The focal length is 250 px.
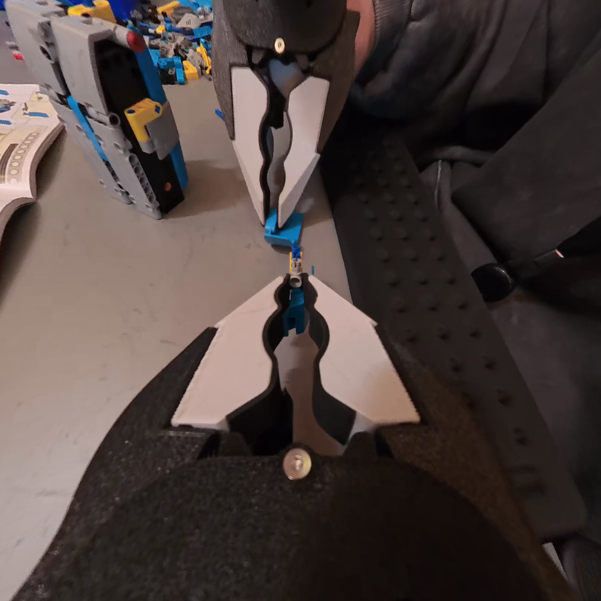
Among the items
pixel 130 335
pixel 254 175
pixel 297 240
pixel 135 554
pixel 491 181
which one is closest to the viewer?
pixel 135 554

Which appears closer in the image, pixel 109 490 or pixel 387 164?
pixel 109 490

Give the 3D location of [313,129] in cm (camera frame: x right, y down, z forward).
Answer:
(0.9, -11.7, 17.2)

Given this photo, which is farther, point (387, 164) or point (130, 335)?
point (387, 164)

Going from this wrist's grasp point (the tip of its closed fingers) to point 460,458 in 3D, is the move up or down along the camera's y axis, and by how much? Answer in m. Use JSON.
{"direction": "down", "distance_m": 0.050}

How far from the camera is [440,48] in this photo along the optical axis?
221 mm

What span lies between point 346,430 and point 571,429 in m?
0.218

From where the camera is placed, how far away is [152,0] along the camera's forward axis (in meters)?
0.440

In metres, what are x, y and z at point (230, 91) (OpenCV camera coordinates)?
(-0.047, -0.141, 0.170)

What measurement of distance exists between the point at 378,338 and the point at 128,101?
0.198 meters

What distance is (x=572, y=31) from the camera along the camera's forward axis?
186 millimetres

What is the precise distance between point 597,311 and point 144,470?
301 mm

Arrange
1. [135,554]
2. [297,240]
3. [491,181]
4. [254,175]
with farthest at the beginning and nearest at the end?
[491,181] > [297,240] > [254,175] > [135,554]

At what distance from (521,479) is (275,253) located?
0.692ft

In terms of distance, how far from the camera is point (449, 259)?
204 millimetres

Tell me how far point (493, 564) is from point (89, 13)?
264 mm

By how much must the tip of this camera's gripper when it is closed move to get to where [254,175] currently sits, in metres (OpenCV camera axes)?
(-0.035, -0.081, 0.039)

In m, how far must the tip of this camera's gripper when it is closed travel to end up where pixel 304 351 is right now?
0.055

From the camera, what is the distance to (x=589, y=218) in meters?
0.182

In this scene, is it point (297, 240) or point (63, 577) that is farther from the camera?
point (297, 240)

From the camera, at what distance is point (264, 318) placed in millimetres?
98

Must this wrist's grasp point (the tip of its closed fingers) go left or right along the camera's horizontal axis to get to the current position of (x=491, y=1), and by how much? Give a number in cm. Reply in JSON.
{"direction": "right", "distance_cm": 15.7}

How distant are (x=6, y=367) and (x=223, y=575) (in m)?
0.200

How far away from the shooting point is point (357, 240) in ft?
0.683

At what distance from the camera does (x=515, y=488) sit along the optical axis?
13.3 cm

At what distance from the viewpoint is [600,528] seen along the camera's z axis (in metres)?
0.138

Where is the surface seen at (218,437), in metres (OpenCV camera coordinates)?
(-0.020, 0.033, 0.061)
